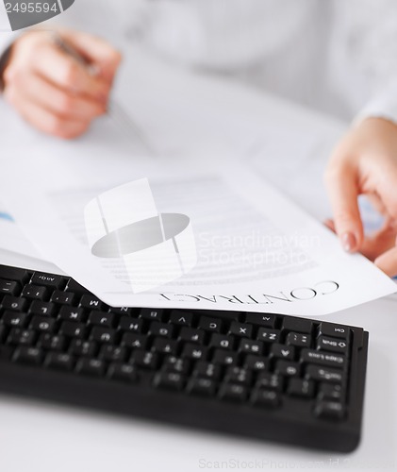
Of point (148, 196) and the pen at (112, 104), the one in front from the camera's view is point (148, 196).
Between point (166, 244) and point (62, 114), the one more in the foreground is point (166, 244).
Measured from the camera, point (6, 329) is 50.6 centimetres away.
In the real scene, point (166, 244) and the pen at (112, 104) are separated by 23.4 centimetres, point to point.
